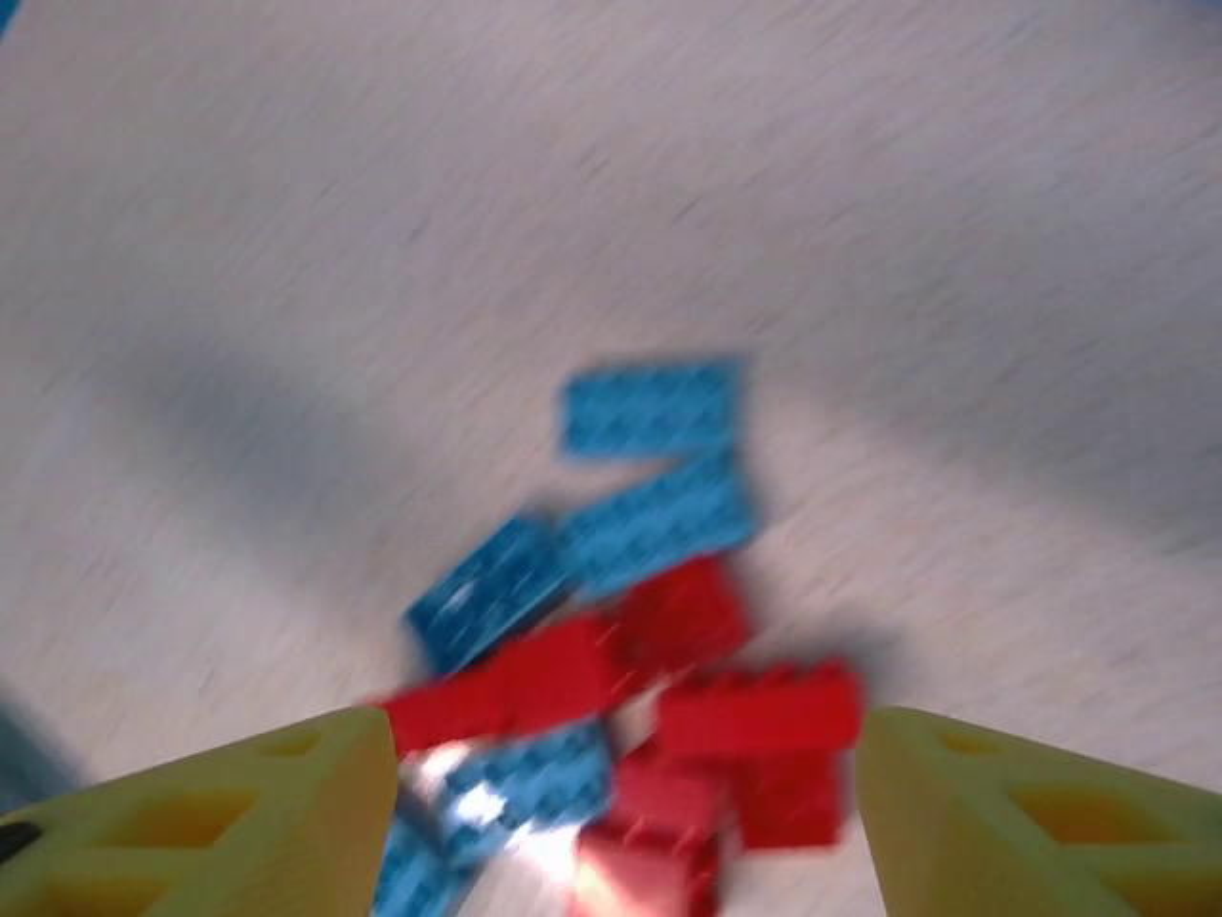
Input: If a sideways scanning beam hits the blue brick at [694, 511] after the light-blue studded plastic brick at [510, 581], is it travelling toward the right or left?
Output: Right.
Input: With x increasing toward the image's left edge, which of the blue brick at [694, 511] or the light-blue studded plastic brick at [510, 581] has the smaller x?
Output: The blue brick.
